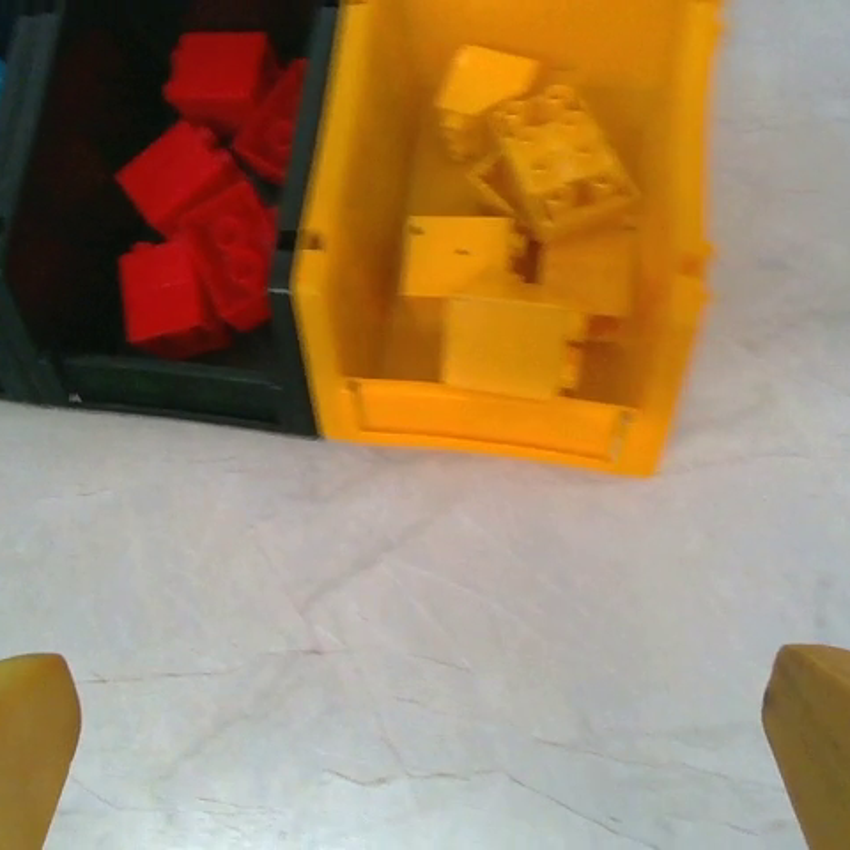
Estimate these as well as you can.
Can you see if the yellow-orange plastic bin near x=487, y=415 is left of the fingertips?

no

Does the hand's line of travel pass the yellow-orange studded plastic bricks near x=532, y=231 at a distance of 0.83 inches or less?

no

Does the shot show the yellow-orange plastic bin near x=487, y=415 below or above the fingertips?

above

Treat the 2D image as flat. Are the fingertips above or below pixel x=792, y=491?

below

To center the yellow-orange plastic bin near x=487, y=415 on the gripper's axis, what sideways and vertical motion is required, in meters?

right: 0.025 meters, down: 0.029 meters

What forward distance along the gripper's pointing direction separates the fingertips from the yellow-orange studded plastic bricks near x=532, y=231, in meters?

about 0.190 meters

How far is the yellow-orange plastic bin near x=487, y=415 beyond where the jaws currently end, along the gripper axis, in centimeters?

about 14.8 centimeters

